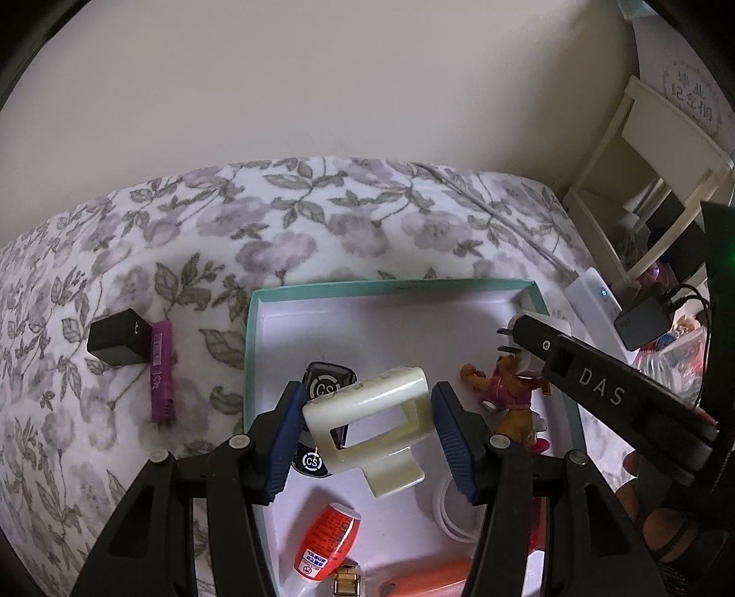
Q1. Which is at less depth: the point at (353, 311) or the point at (407, 184)?
A1. the point at (353, 311)

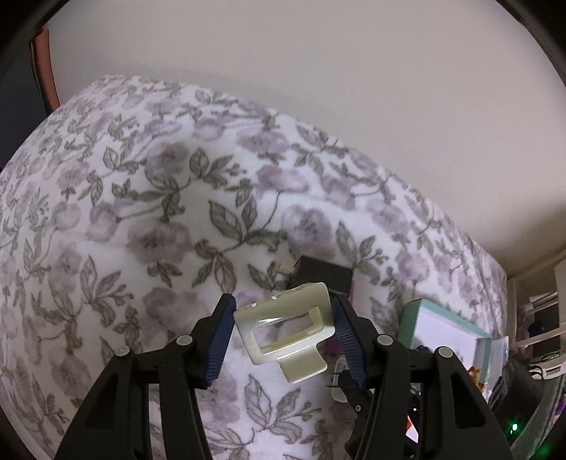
Q2. Which is at less depth: the point at (424, 117) or the point at (322, 304)?
A2. the point at (322, 304)

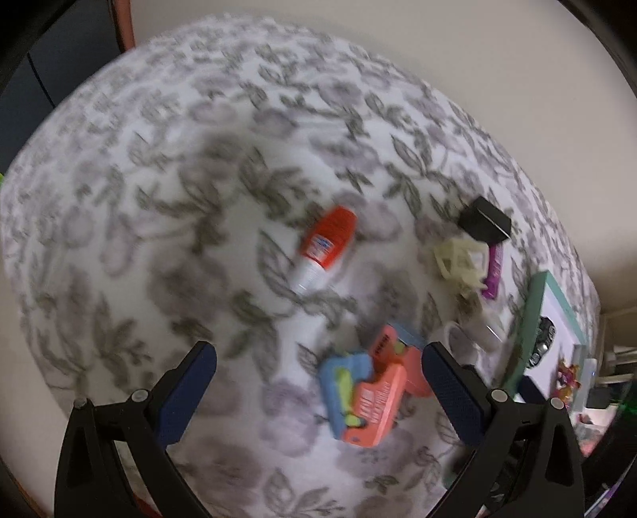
Q3. Which is at less depth: the point at (517, 225) or the point at (260, 244)?
A3. the point at (260, 244)

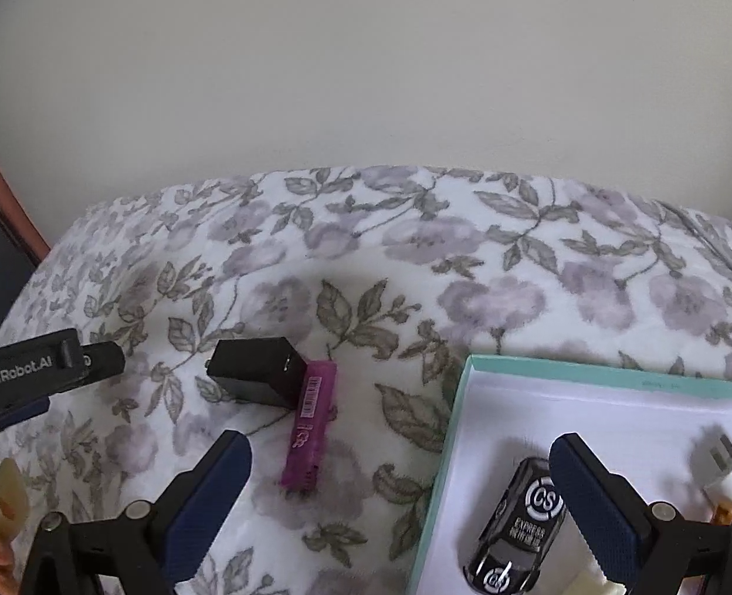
Q4. Which is at less depth: the point at (525, 580) or the point at (433, 445)?
A4. the point at (525, 580)

